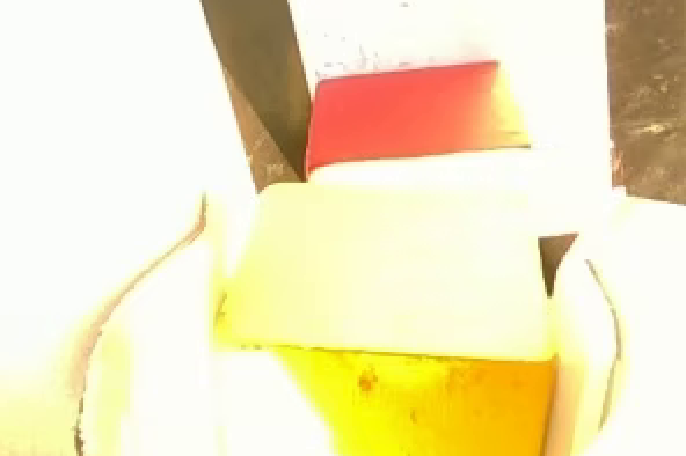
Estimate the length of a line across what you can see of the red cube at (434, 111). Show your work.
Real size ≈ 3.9 cm
Edges: (309, 126), (514, 102)
Size in pixels = sqrt((514 - 309)^2 + (126 - 102)^2) = 206 px
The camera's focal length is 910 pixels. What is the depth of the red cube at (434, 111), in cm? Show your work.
Distance = focal length * real size / size in pixels = 910 * 3.9 / 206 = 17.2 cm
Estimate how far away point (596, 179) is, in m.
0.201
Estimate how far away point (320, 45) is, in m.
0.192
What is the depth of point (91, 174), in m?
0.218
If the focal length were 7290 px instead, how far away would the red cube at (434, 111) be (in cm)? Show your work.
Distance = focal length * real size / size in pixels = 7290 * 3.9 / 206 = 138.0 cm
